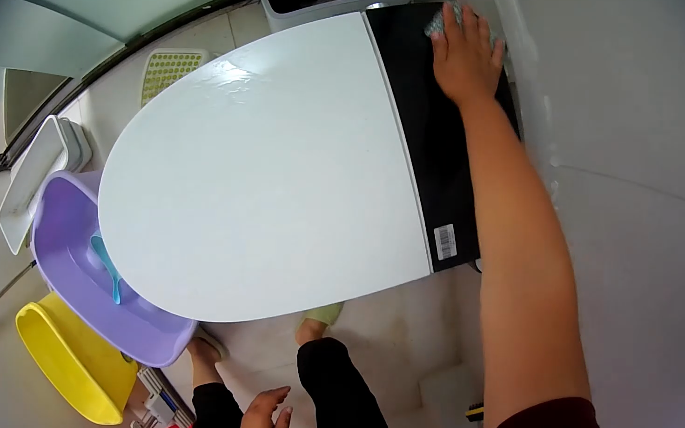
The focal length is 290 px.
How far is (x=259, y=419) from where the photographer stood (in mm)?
325

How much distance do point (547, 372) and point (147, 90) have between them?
0.866 metres

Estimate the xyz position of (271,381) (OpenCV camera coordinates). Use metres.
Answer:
(-0.283, 0.649, 0.965)

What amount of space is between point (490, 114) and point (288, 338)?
2.845 ft

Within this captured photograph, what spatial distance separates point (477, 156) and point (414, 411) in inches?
47.22

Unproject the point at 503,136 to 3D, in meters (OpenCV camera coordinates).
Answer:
(0.164, -0.085, 0.255)

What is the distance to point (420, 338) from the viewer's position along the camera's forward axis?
96.2 centimetres

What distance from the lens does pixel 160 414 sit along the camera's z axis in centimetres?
75.6

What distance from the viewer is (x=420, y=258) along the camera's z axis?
397 mm

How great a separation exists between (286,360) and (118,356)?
2.139ft

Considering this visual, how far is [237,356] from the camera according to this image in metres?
0.913

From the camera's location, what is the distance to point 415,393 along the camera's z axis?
0.998m

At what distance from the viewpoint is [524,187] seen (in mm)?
229

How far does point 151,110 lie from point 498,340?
467mm

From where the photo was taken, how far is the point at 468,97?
281 millimetres

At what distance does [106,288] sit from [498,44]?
3.437 ft

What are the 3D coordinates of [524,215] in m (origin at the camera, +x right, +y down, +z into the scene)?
(0.160, -0.003, 0.218)

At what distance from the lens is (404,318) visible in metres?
0.952
